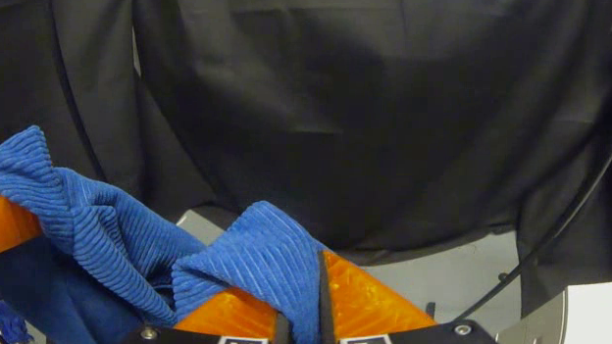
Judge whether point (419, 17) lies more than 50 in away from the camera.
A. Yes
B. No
B
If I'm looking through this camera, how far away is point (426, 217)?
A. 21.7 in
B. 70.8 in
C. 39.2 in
C
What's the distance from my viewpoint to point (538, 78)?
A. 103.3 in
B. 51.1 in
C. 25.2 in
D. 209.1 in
C
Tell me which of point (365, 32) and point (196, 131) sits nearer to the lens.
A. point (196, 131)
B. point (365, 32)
B
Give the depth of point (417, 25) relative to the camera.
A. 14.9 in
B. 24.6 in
B
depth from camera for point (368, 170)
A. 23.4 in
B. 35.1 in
B
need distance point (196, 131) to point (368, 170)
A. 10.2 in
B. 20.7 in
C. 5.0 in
B
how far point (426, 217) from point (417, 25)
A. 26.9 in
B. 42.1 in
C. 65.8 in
A
